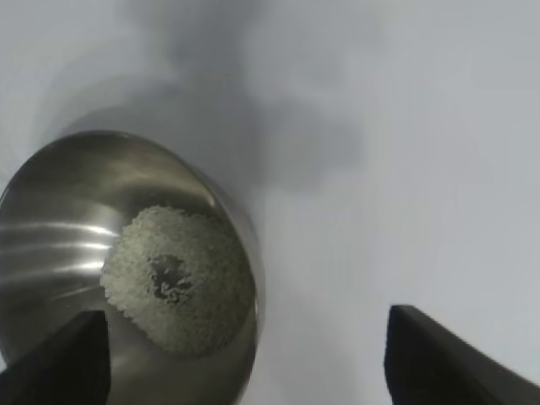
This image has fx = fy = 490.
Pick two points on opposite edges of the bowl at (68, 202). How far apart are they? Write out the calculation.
Real span ≈ 18.9 cm
Edge pixels: (14, 177), (237, 400)
Span in pixels = √((237 − 14)² + (400 − 177)²) = 315 px
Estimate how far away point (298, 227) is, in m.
0.33
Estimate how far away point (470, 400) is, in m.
0.08
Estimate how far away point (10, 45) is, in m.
0.42
